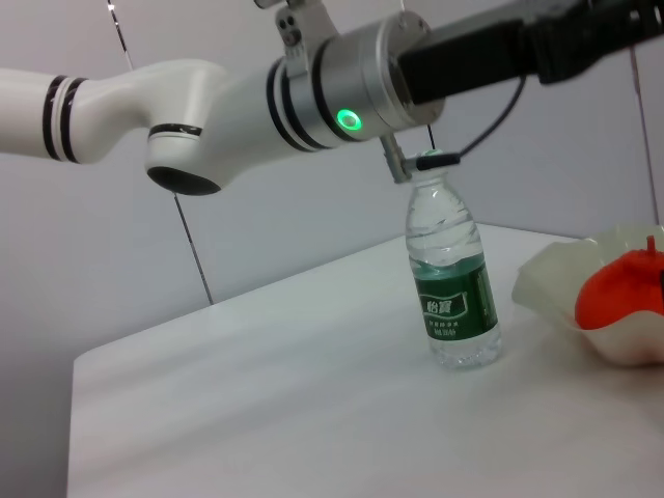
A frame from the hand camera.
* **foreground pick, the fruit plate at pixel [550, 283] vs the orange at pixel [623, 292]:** the orange
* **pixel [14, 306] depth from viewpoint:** 83.0 centimetres
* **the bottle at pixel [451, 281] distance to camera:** 49.6 centimetres
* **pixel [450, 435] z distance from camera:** 43.9 centimetres
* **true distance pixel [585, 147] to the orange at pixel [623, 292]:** 30.4 centimetres
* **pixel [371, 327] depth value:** 67.0 centimetres
